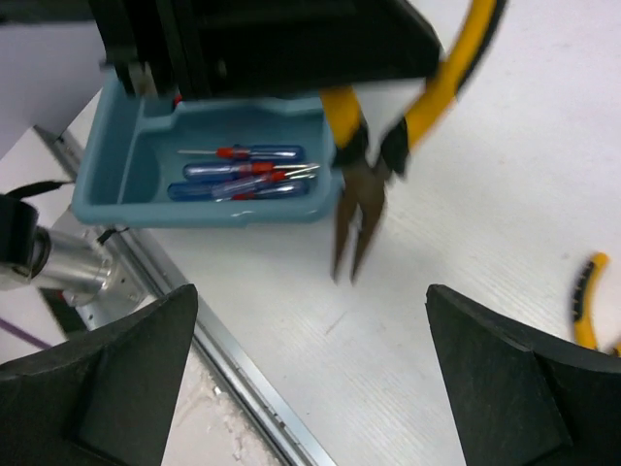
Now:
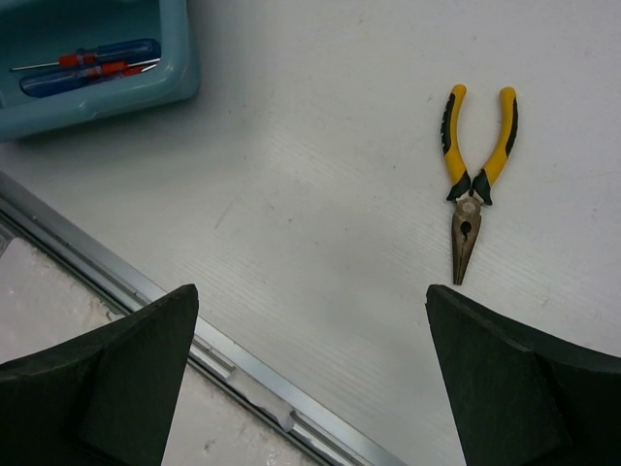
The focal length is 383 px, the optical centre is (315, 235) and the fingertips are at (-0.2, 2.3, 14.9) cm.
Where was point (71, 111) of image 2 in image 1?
[227, 218]
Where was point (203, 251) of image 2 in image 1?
[310, 353]
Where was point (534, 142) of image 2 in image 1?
out of view
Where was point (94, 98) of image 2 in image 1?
[250, 211]
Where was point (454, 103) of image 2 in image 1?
[593, 272]
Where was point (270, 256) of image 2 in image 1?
[374, 376]
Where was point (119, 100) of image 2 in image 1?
[272, 219]
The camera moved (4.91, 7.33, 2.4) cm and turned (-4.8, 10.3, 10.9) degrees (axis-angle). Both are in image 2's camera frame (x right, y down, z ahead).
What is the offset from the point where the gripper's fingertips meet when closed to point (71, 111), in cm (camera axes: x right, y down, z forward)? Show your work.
In image 1: (227, 218)
Lens distortion: small
Without the rotation = (227, 218) rotated by (4.8, -10.3, -10.9) degrees = (145, 209)
Disparity in y = 209 - 111 = 98 px
Pixels from centre = 209 - 235 = -26 px
Depth = (focal length · move down - pixels from centre · move ahead) / disparity = (383 · 7.33 - (-26) · 2.4) / 98 = (2807.39 - (-62.4)) / 98 = 2869.79 / 98 = 29.3 cm
Right of the camera ≈ -18.9 cm
Down from the camera ≈ -9.7 cm
Offset = (right, down, depth) - fingertips = (-18.9, -9.7, 29.3) - (-0.2, 2.3, 14.9) = (-18.7, -12.0, 14.4) cm
Is that point where the fingertips would close? no
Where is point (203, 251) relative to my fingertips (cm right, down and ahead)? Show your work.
In image 1: (310, 353)
Lens distortion: small
Without the rotation = (310, 353) rotated by (4.8, -10.3, -10.9) degrees = (261, 325)
Disparity in y = 325 - 251 = 74 px
Pixels from centre = 325 - 235 = 90 px
Depth = (focal length · move down - pixels from centre · move ahead) / disparity = (383 · 7.33 - 90 · 2.4) / 74 = (2807.39 - 216) / 74 = 2591.39 / 74 = 35.0 cm
Right of the camera = (x - centre x) · depth / focal length = (203 - 315) · 35.0 / 383 = -10.2 cm
Down from the camera = (y - centre y) · depth / focal length = (251 - 235) · 35.0 / 383 = 1.5 cm
Offset = (right, down, depth) - fingertips = (-10.2, 1.5, 35.0) - (-0.2, 2.3, 14.9) = (-10.0, -0.8, 20.1) cm
Is that point where the fingertips would close? no
